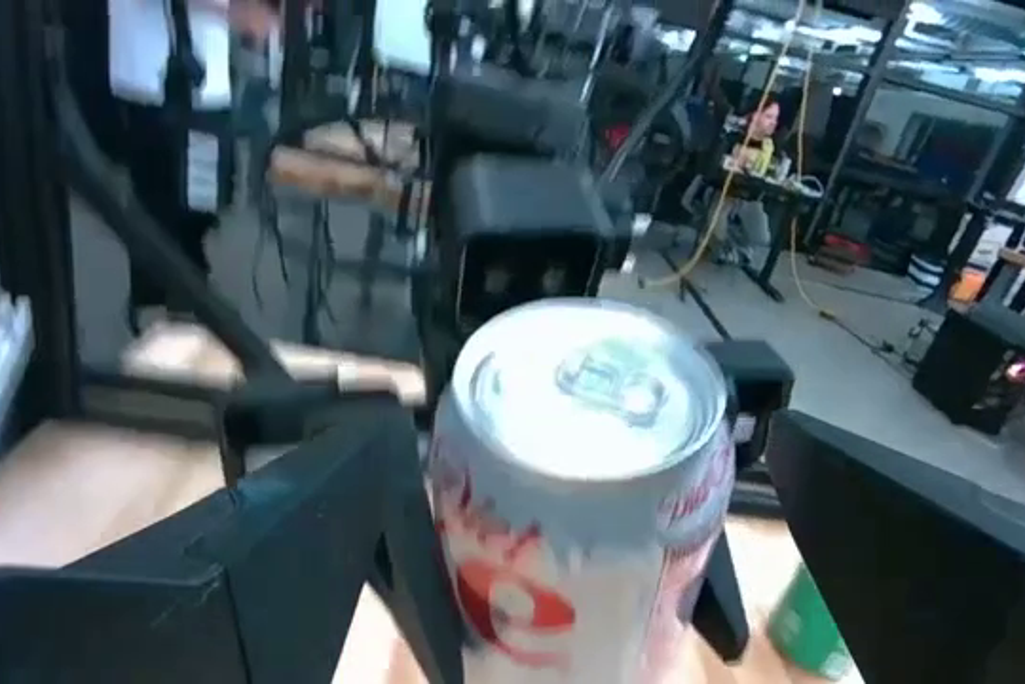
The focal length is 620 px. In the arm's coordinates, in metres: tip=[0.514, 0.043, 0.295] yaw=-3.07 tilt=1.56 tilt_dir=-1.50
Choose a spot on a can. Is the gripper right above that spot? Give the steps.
Can: at (579, 496)
Spot straight below the gripper: (593, 454)
Gap right in the image ≈ -0.001 m
Gap up in the image ≈ -0.005 m
Image right, in the arm's axes = (cos(yaw), sin(yaw)) = (cos(-3.07), sin(-3.07)) = (-0.997, -0.072)
Image up, in the arm's axes = (-sin(yaw), cos(yaw)) = (0.072, -0.997)
Move = gap right × image right + gap up × image up = -0.001 × (-0.997, -0.072) + (-0.005) × (0.072, -0.997) = (0.001, 0.005) m
Target = tip + move = (0.514, 0.043) + (0.001, 0.005) = (0.515, 0.048) m
Length of the move = √(0.001² + 0.005²) = 0.005 m
Lined up (within 0.02 m)? 0.005 < 0.02, so yes
